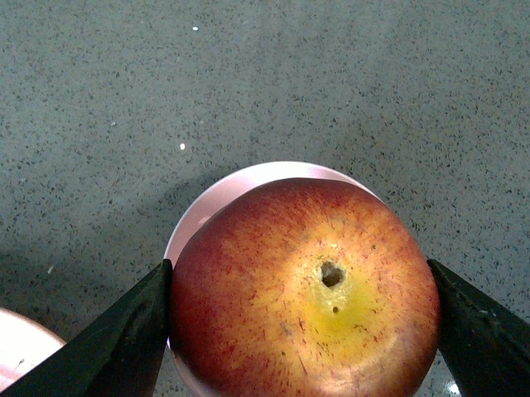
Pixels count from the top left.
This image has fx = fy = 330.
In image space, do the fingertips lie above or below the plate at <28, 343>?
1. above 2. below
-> 1. above
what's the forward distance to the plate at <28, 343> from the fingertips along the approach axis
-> 1.7 cm
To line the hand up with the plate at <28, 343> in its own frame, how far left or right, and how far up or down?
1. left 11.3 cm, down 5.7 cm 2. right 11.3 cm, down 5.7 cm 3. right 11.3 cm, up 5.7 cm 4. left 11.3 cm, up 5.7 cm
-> 1. left 11.3 cm, down 5.7 cm
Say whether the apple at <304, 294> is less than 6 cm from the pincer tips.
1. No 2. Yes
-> 2. Yes
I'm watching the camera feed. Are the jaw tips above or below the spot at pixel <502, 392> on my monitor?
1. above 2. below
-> 1. above
